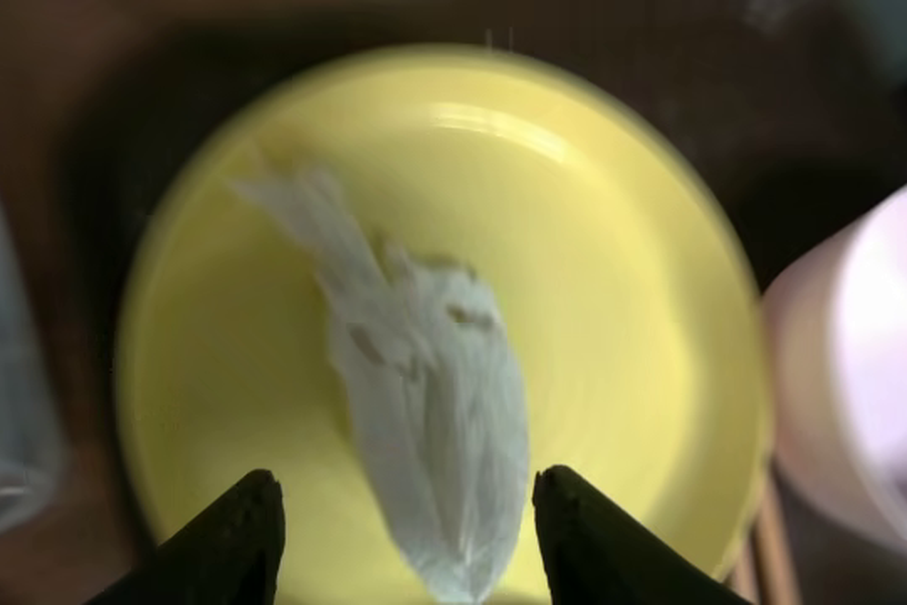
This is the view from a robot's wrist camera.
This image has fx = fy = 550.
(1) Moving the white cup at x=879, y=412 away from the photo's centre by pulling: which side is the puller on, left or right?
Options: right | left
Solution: right
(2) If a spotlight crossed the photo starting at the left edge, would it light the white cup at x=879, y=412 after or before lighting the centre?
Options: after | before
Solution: after
